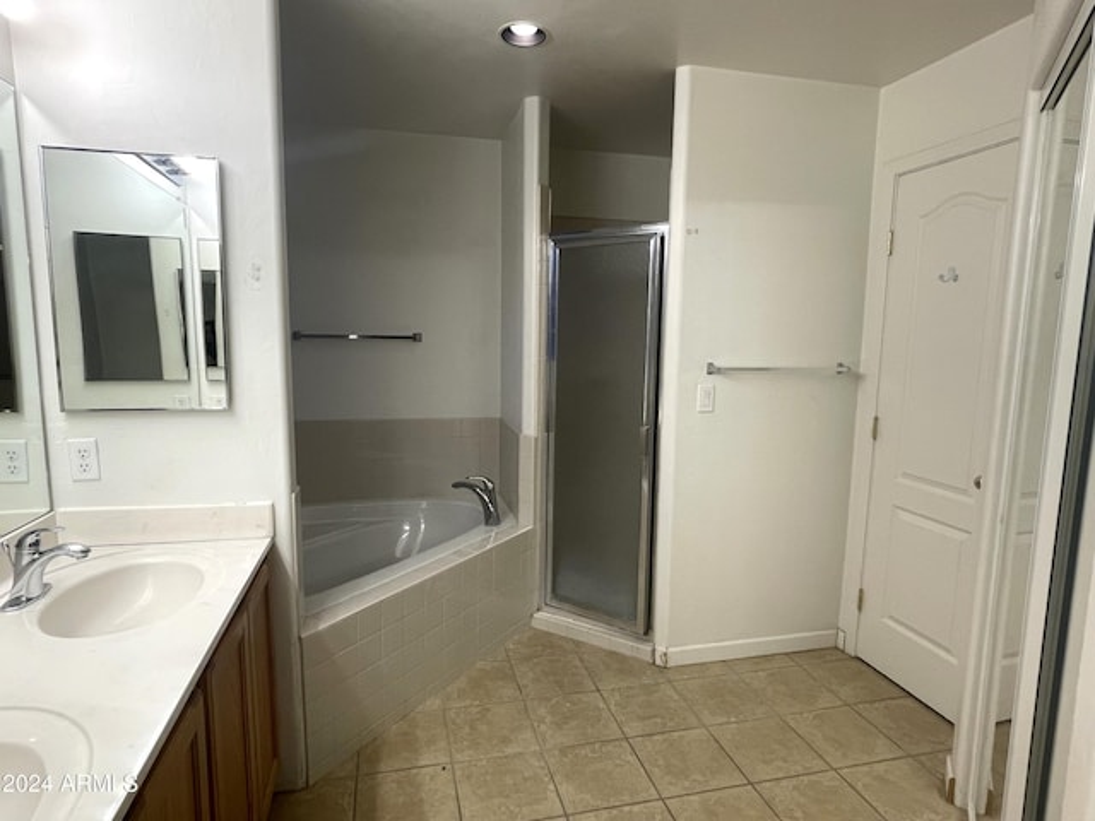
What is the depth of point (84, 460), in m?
1.600
